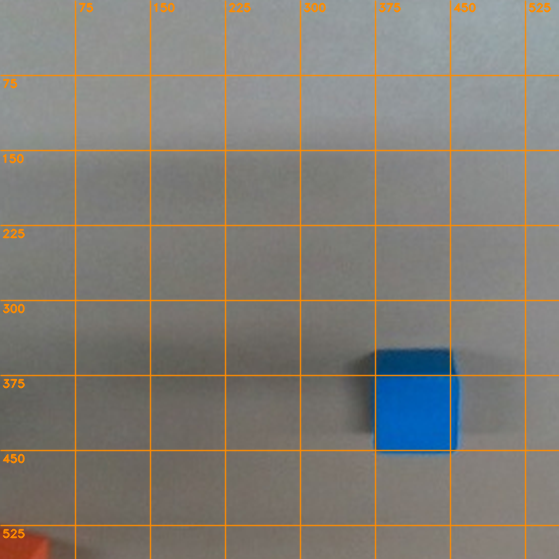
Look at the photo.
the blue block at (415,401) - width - 5.0 cm
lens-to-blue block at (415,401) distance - 45.6 cm
